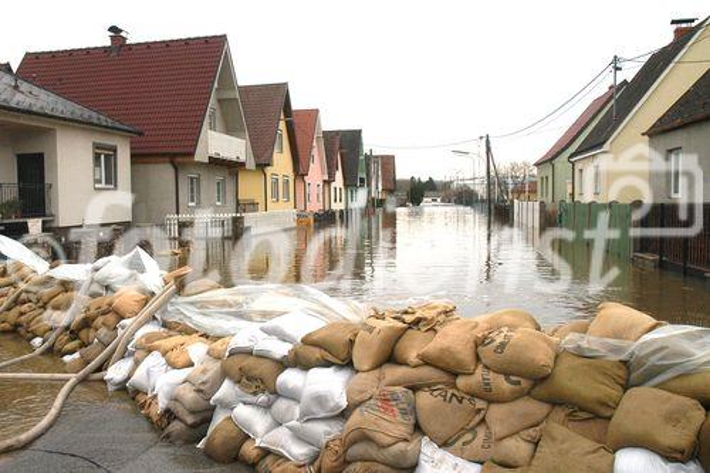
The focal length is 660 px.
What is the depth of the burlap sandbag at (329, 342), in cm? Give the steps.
Edges: (300, 342), (353, 342)
Real size ~ 35.4 cm
Size in pixels = 353 - 300 = 53 px
Depth = focal length * real size / size in pixels = 660 * 35.4 / 53 = 440.8 cm
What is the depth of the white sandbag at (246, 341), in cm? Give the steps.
Edges: (254, 324), (230, 354)
Real size ~ 28.9 cm
Size in pixels = sqrt((254 - 230)**2 + (354 - 324)**2) = 38 px
Depth = focal length * real size / size in pixels = 660 * 28.9 / 38 = 501.9 cm
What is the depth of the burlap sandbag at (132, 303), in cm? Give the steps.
Edges: (111, 300), (148, 300)
Real size ~ 38.5 cm
Size in pixels = 148 - 111 = 37 px
Depth = focal length * real size / size in pixels = 660 * 38.5 / 37 = 686.8 cm
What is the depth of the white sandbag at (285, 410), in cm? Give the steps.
Edges: (269, 410), (298, 410)
Real size ~ 19.0 cm
Size in pixels = 298 - 269 = 29 px
Depth = focal length * real size / size in pixels = 660 * 19.0 / 29 = 432.4 cm
